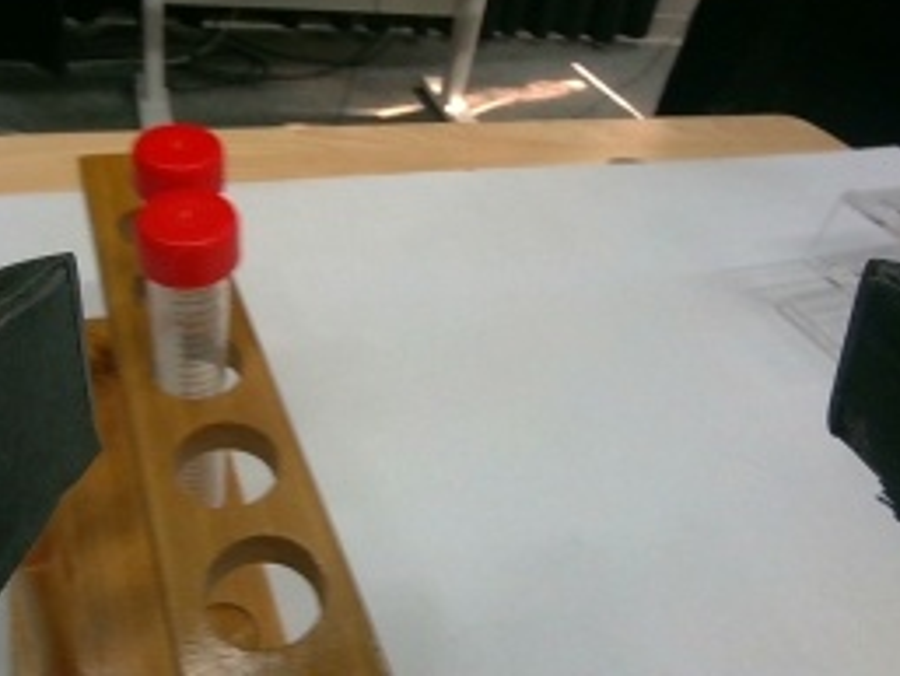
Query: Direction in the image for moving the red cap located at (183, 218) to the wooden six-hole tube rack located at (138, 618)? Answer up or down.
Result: down
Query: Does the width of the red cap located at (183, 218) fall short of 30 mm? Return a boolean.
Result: true
